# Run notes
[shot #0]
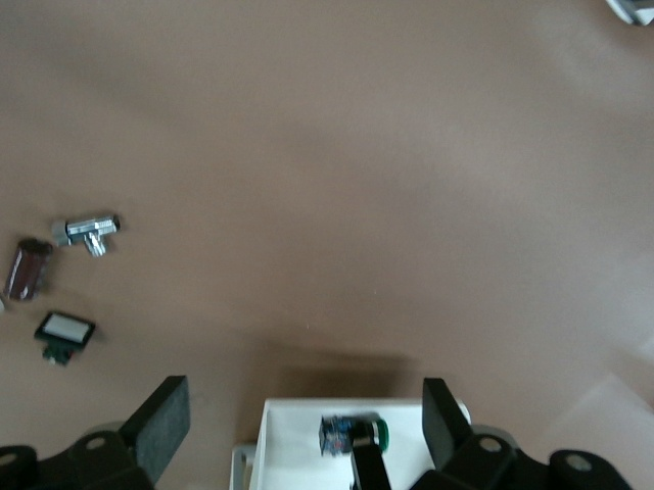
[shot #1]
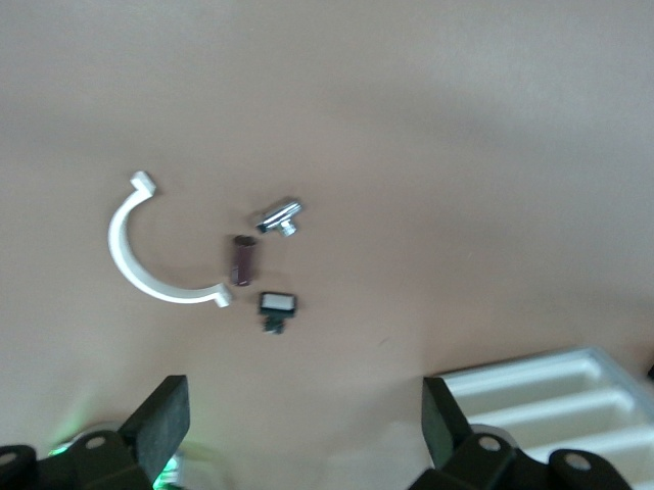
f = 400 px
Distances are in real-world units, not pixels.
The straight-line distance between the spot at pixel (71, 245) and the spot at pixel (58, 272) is 4.7 centimeters.
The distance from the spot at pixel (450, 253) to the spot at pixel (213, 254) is 32.0 centimeters.
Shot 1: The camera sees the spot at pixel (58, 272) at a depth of 51.5 centimeters.
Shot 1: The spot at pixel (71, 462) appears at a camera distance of 10.1 centimeters.
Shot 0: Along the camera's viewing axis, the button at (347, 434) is 46.1 centimeters out.
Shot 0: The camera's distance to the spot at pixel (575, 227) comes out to 50.3 centimeters.
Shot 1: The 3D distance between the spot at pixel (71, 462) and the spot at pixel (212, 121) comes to 39.9 centimeters.
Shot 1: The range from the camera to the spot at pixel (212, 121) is 44.2 centimeters.
